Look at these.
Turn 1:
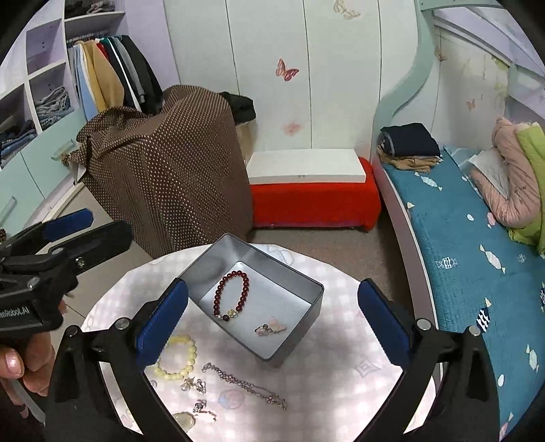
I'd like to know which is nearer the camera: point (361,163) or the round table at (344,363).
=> The round table at (344,363).
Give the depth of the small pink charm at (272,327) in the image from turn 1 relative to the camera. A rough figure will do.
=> 0.23 m.
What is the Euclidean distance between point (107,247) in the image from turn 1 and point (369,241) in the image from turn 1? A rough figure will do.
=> 1.25 m.
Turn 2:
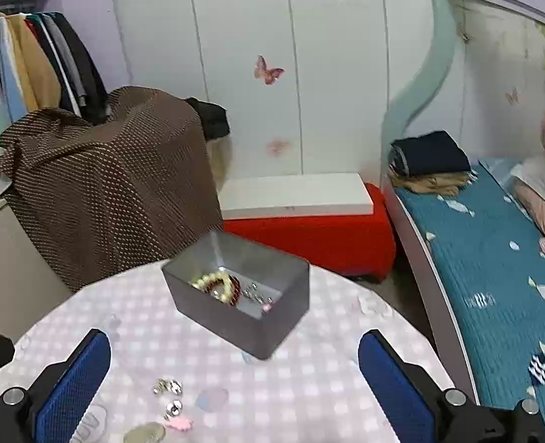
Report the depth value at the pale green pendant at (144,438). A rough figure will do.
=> 0.21 m.
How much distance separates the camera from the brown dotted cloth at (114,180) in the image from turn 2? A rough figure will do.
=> 0.65 m.
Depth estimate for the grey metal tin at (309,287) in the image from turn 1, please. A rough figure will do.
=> 0.22 m.
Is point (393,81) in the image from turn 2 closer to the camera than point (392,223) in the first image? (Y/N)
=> N.
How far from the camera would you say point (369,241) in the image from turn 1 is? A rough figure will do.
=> 1.14 m.
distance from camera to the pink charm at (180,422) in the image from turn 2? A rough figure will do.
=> 0.23 m.
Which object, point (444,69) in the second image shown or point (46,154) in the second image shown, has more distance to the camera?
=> Point (444,69) in the second image shown.
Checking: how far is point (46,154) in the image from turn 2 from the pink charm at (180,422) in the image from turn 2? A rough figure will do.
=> 0.76 m.
